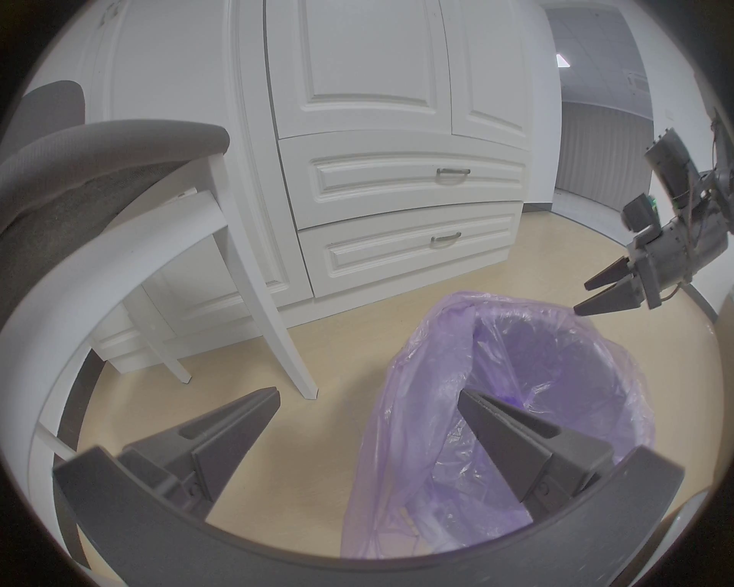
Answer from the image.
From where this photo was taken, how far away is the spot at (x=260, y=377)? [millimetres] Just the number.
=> 409
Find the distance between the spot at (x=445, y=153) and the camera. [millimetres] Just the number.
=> 400
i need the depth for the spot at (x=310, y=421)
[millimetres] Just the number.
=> 328
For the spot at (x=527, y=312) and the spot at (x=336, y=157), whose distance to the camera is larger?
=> spot at (x=336, y=157)
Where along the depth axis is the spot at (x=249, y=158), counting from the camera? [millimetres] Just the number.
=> 284
